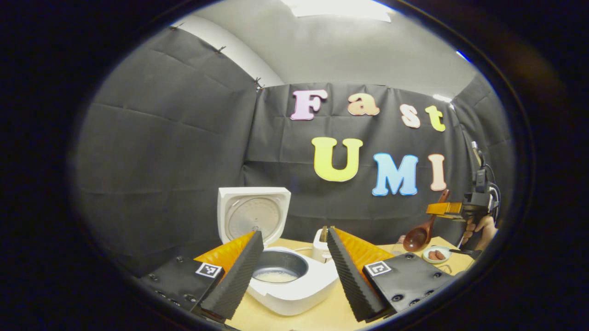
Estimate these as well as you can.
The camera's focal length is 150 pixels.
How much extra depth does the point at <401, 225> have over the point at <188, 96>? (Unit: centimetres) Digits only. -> 17.6
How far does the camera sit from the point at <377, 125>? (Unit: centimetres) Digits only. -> 95.9
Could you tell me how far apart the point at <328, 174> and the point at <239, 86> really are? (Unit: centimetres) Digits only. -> 105.3
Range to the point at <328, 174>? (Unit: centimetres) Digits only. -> 98.7
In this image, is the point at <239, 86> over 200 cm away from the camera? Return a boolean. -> False
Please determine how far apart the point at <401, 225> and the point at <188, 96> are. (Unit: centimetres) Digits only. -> 160.5
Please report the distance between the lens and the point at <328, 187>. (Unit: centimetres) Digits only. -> 97.9
